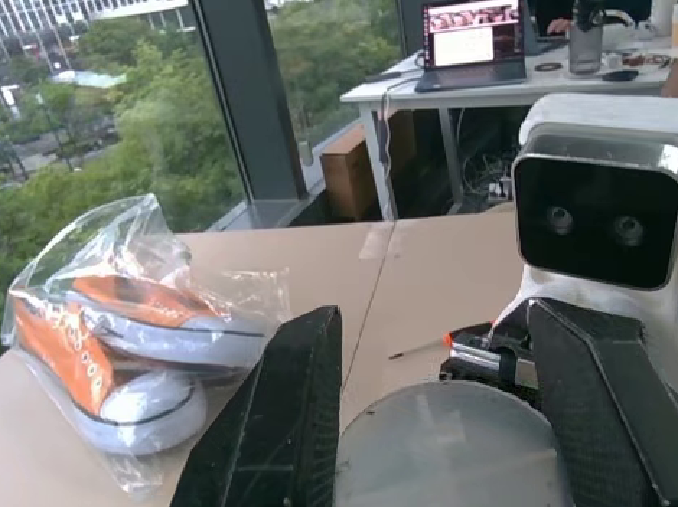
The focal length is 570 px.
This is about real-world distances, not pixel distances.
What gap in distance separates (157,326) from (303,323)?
35.9 cm

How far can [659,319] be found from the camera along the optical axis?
0.446 ft

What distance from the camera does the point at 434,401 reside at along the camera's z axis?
0.103 meters

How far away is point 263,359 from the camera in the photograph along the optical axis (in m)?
0.083

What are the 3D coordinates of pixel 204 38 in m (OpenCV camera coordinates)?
(-0.348, -0.562, 1.546)

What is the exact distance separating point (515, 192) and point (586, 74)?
1521 millimetres

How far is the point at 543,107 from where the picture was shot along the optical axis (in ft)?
0.464

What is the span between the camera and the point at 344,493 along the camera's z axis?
0.086 m

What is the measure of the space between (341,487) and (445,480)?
16 mm

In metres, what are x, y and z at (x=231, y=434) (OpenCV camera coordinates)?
(-0.014, 0.023, 0.072)

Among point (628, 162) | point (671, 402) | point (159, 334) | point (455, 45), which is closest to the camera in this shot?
point (671, 402)

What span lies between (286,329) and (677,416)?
0.057 metres

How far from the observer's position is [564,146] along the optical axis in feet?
0.417

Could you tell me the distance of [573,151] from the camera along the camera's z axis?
4.93 inches

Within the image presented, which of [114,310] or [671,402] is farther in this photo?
[114,310]

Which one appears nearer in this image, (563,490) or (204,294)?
(563,490)

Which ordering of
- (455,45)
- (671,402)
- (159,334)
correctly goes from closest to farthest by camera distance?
(671,402) < (159,334) < (455,45)

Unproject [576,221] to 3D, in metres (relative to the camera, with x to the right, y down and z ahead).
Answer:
(0.056, -0.008, 0.132)

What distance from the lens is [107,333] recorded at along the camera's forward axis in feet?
1.418

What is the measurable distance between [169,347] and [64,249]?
16.5 centimetres

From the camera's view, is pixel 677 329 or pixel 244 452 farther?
pixel 677 329

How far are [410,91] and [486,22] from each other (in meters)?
0.327

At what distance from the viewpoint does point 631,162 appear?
0.396 ft
